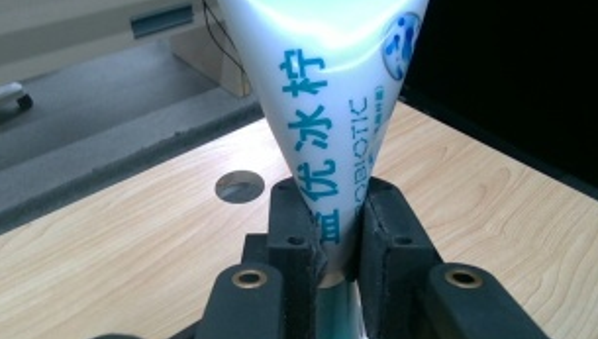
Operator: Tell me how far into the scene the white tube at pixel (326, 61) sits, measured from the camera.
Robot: 73 mm
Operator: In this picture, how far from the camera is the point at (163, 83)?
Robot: 1886 mm
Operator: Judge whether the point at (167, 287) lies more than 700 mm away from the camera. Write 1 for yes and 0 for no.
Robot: 0
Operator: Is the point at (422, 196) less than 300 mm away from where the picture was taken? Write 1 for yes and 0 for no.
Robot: 0
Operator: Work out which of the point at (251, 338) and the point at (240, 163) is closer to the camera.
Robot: the point at (251, 338)
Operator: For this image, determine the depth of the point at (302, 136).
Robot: 81 mm
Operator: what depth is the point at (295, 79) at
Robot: 75 mm
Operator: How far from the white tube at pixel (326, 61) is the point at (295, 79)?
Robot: 6 mm
